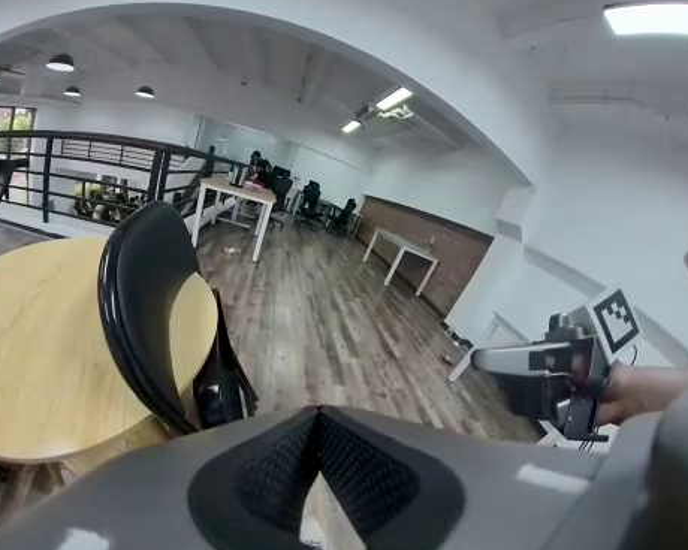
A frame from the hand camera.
1. Find the depth of the surface at <169, 135>.
A. 1.89 m B. 1.18 m C. 3.04 m D. 4.87 m
D.
2. Camera-to-surface at <476, 429> range?
A. 0.66 m B. 1.39 m
B.
3. What is the depth value of the surface at <307, 301>?
A. 3.87 m B. 1.18 m C. 2.14 m
C.
4. How far does the surface at <370, 345> lie from the point of view of this shot?
A. 0.41 m B. 1.88 m C. 0.88 m
B.
5. closer one? the surface at <317, 272> / the surface at <344, 239>
A. the surface at <317, 272> B. the surface at <344, 239>
A.
6. Measure how far the surface at <169, 135> and the surface at <344, 239> are from each other.
A. 15.91 m B. 5.94 m C. 9.72 m D. 3.63 m
B.
7. How far does the camera sit from the surface at <165, 250>?
A. 0.60 m B. 0.31 m
B.
8. How far does the surface at <476, 429> sit from the surface at <307, 301>?
A. 18.94 m B. 3.99 m C. 1.83 m D. 8.69 m
C.
